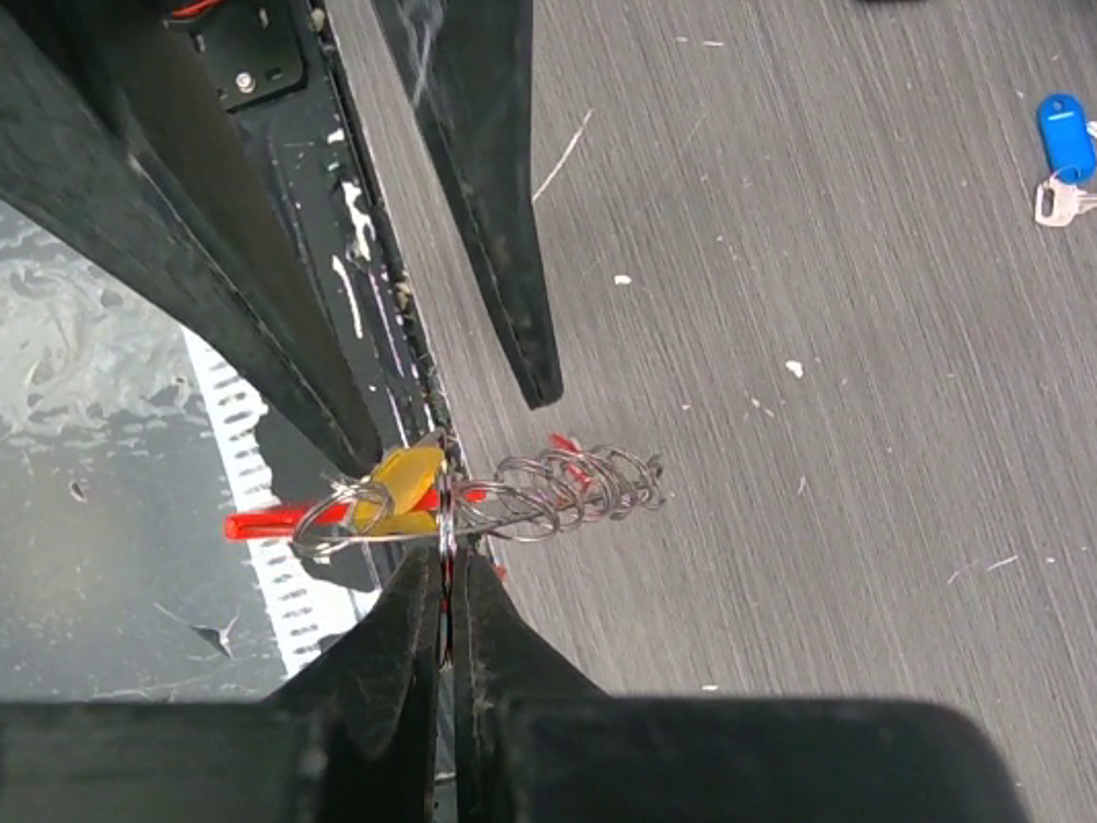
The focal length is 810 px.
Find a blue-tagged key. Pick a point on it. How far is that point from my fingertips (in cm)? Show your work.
Where the fingertips would meet: pixel (446, 563), depth ≈ 14.9 cm
Blue-tagged key: pixel (1071, 149), depth ≈ 41.7 cm
Ahead = object depth − fingertip depth = 41.7 − 14.9 = 26.8 cm
Right of the fingertips ≈ 32.2 cm
Down from the fingertips ≈ -18.3 cm
Distance = √(ahead² + right² + down²) = √(26.8² + 32.2² + (-18.3)²) = 45.7 cm
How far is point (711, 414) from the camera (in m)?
0.447
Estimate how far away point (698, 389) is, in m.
0.447
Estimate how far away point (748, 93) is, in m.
0.439
